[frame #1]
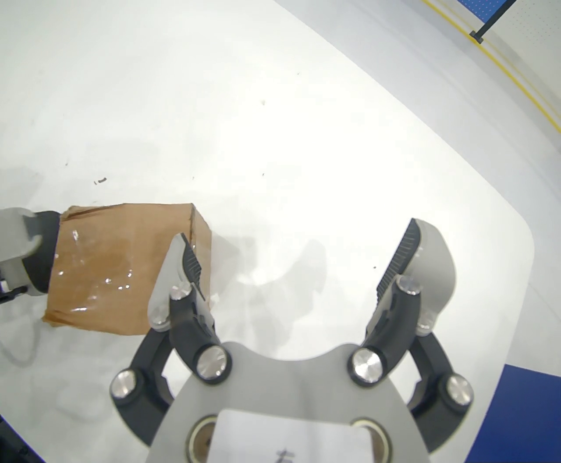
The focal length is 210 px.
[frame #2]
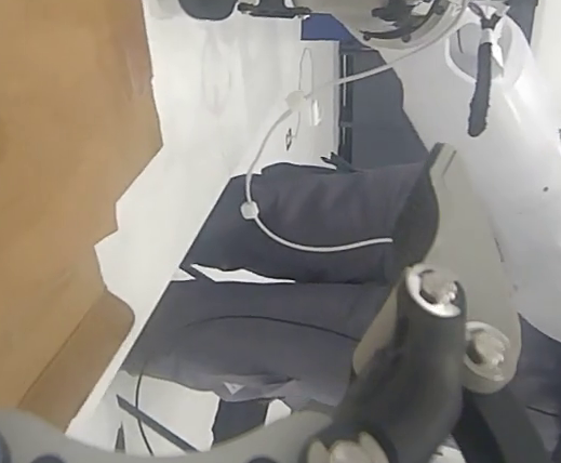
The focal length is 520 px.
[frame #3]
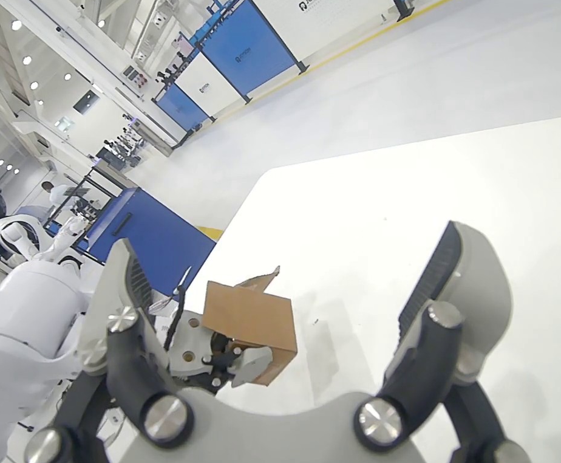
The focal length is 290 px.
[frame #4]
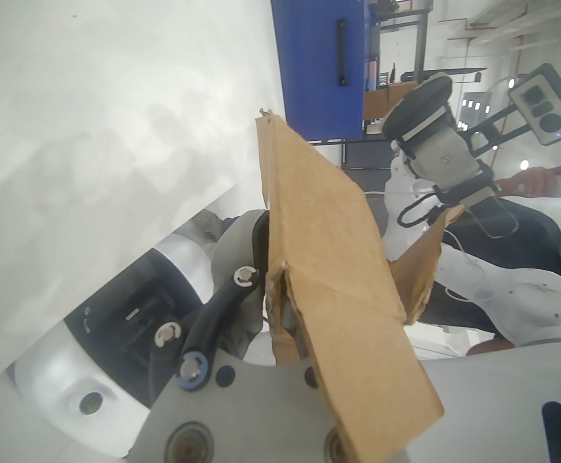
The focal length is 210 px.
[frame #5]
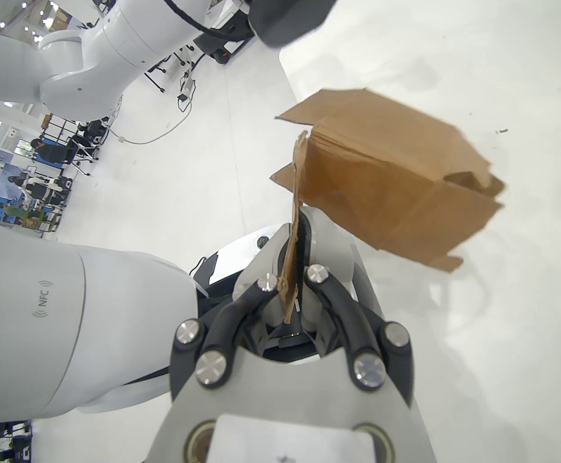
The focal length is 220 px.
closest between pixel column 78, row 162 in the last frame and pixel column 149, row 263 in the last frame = pixel column 149, row 263 in the last frame
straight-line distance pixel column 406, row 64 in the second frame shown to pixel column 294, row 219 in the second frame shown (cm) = 59.4
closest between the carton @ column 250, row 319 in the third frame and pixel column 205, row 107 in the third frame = carton @ column 250, row 319 in the third frame
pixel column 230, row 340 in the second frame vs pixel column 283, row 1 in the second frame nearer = pixel column 283, row 1 in the second frame
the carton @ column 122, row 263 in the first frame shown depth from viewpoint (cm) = 11.4
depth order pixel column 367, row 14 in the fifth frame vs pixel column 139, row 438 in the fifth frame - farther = pixel column 139, row 438 in the fifth frame
